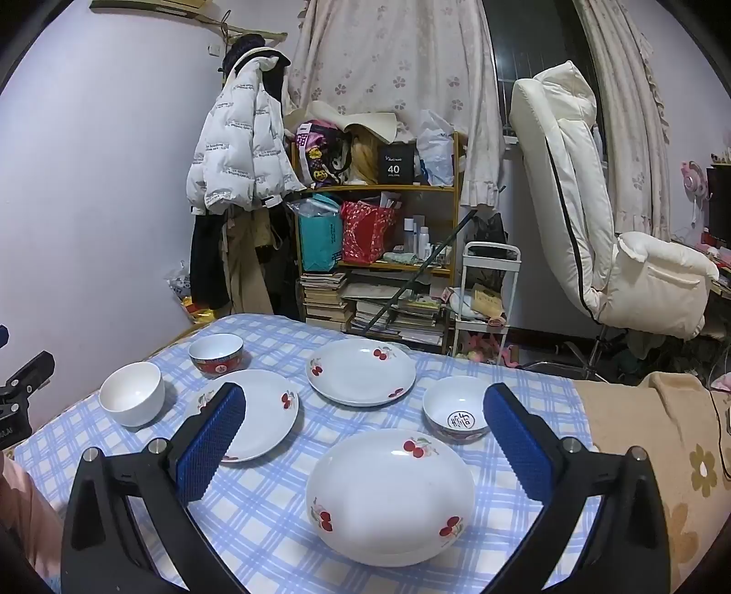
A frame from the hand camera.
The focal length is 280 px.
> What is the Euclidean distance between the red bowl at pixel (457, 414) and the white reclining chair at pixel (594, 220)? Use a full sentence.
The Euclidean distance from the red bowl at pixel (457, 414) to the white reclining chair at pixel (594, 220) measures 566 millimeters.
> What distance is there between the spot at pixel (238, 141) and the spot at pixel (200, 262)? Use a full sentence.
The estimated distance from the spot at pixel (200, 262) to the spot at pixel (238, 141) is 552 millimeters.
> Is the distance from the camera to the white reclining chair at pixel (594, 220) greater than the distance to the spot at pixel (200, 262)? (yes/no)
no
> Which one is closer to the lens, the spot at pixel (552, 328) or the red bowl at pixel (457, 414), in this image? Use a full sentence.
Looking at the spot at pixel (552, 328) and the red bowl at pixel (457, 414), the camera sits closer to the red bowl at pixel (457, 414).
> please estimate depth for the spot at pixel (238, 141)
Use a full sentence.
In this image, the depth of the spot at pixel (238, 141) is roughly 824 millimeters.
